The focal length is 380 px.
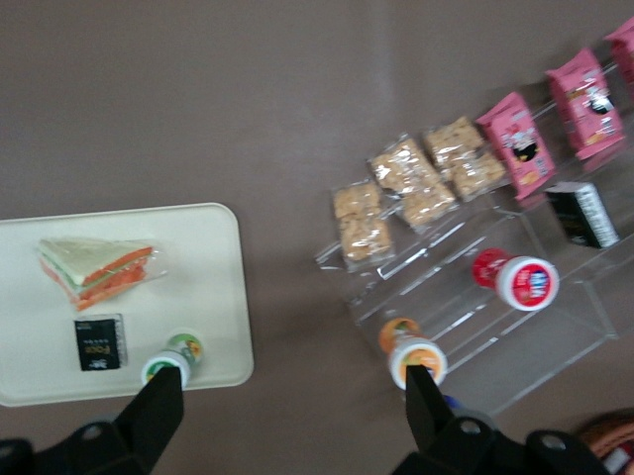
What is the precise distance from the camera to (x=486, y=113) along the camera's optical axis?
20.62 inches

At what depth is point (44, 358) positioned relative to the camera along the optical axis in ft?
1.77

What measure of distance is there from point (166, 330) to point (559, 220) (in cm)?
53.3

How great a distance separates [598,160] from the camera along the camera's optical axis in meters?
0.54

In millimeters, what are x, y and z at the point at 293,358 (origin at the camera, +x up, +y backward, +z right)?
(-177, -558, -41)

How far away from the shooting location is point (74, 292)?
431 mm

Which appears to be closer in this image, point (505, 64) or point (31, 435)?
point (505, 64)

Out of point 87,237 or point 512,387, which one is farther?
point 512,387

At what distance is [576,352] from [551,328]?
0.193 feet

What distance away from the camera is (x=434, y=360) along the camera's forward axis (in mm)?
386

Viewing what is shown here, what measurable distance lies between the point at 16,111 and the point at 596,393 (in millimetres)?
931

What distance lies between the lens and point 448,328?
0.56 meters

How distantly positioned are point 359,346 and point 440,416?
0.47 m

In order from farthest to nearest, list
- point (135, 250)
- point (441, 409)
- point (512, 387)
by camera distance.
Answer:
point (512, 387)
point (135, 250)
point (441, 409)

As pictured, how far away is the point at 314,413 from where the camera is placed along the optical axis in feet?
1.87

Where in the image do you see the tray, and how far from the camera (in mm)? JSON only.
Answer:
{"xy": [197, 258], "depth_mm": 531}

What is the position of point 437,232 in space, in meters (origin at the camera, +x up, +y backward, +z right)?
(0.009, -0.540, 0.164)

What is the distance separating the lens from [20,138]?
50.6 centimetres
